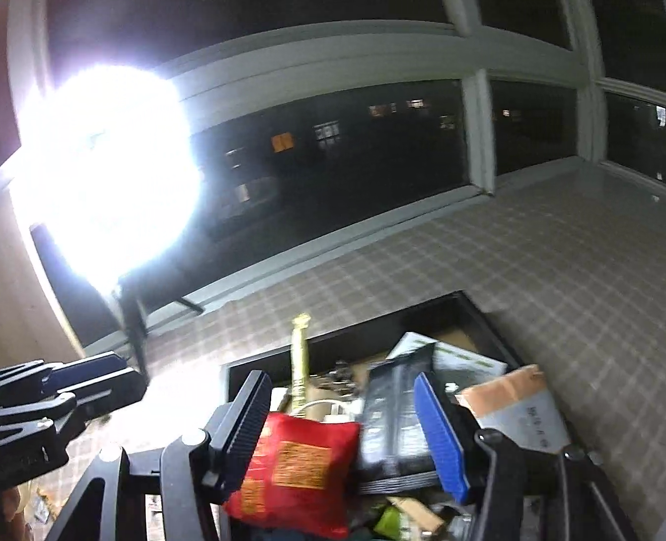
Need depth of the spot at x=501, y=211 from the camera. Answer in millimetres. about 628 millimetres
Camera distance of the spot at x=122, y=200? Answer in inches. about 13.0 inches
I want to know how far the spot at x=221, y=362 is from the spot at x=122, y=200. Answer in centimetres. about 27.6 centimetres
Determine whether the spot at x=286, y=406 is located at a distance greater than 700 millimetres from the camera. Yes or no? no
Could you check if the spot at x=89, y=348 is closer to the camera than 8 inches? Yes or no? no
